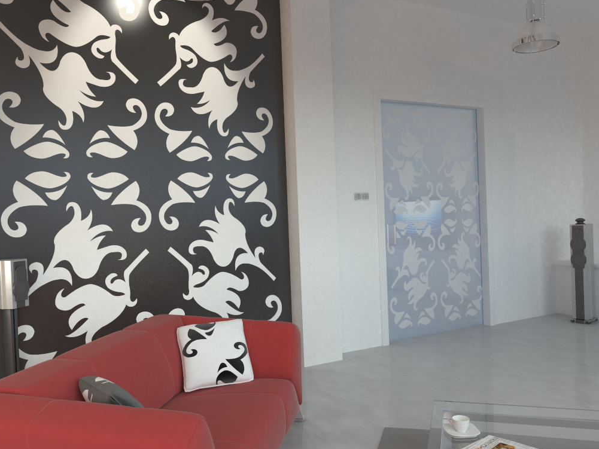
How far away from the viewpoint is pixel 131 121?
416 cm

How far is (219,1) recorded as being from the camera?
4.51 m

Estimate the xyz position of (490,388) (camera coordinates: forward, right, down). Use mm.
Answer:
(3933, 1412, 1217)

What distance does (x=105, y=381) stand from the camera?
6.85 feet

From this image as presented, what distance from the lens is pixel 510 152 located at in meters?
6.21

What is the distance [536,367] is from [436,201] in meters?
2.06

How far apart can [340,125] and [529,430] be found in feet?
10.8

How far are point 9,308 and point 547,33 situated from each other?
458 centimetres

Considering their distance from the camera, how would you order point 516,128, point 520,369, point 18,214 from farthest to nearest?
point 516,128, point 520,369, point 18,214

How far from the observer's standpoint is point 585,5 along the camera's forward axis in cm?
577

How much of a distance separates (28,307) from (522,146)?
17.9 ft

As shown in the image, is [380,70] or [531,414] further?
[380,70]

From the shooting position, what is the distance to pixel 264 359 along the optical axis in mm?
3168

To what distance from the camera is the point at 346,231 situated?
16.8 ft

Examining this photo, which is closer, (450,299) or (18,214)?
(18,214)

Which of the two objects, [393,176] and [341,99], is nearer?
[341,99]

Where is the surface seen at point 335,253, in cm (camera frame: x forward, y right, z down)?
(482, 33, 26)

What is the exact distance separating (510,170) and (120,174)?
4.39 m

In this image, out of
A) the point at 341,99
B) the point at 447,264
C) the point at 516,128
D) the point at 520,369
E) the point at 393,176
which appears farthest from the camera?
the point at 516,128

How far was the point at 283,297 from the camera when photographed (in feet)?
15.7

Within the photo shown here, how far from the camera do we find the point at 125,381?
252cm

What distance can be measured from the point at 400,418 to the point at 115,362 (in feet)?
6.16

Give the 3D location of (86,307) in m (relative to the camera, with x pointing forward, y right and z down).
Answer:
(4.00, -1.61, 0.62)
